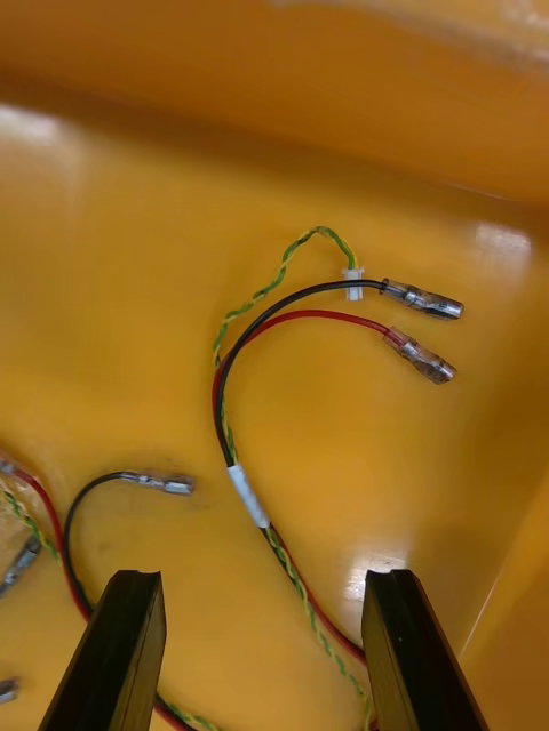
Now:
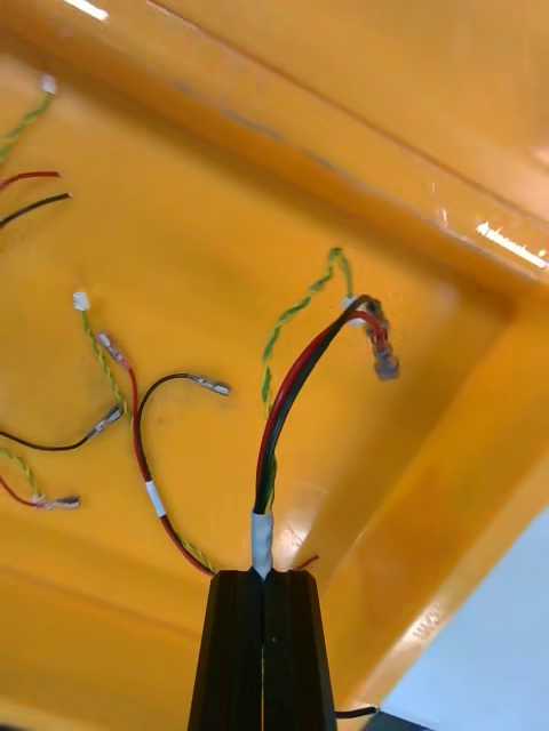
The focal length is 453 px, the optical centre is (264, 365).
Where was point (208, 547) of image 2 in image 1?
[225, 716]
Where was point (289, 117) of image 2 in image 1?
out of view
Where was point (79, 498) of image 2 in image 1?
[15, 683]
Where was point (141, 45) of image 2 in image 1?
out of view
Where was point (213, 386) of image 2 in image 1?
[163, 484]
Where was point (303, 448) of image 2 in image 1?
[332, 547]
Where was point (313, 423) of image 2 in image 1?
[339, 507]
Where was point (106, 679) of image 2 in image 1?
out of view
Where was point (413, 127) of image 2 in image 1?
out of view
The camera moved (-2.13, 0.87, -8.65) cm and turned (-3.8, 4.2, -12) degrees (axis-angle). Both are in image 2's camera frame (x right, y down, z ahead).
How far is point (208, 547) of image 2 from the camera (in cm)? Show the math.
In image 1: (225, 716)
Lens distortion: too large to triangulate
Estimated depth ≈ 26.2 cm
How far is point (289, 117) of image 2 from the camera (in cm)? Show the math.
In image 1: out of view, so can't triangulate
Estimated depth ≈ 13.0 cm
